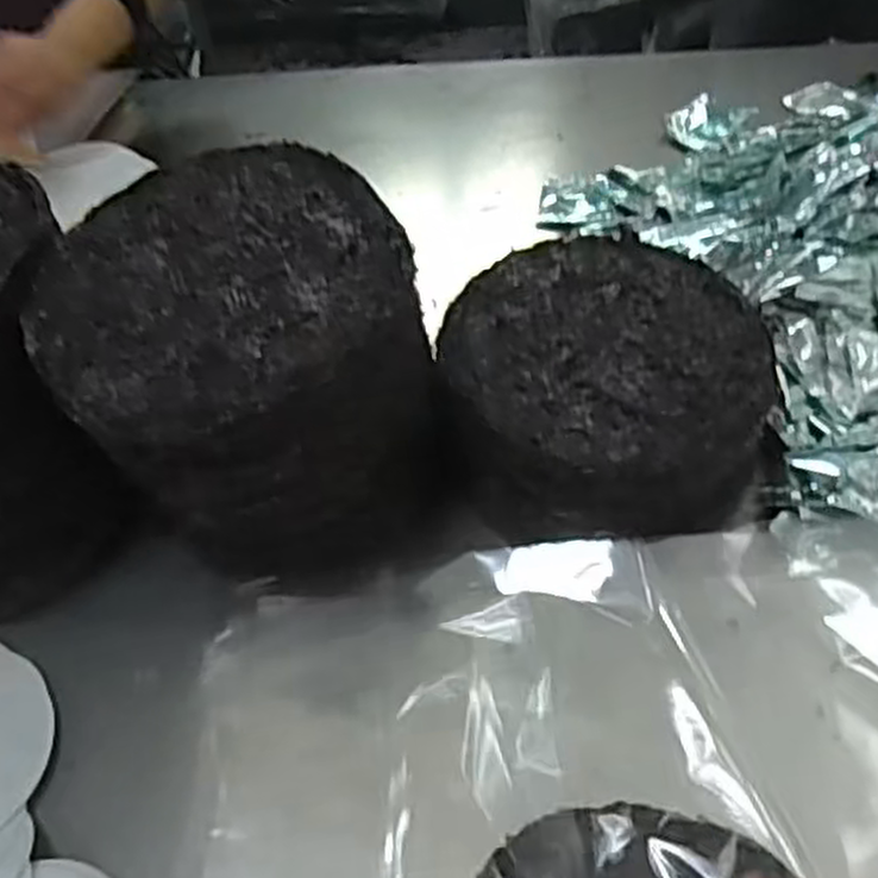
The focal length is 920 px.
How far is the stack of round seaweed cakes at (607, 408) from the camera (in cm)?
59.7
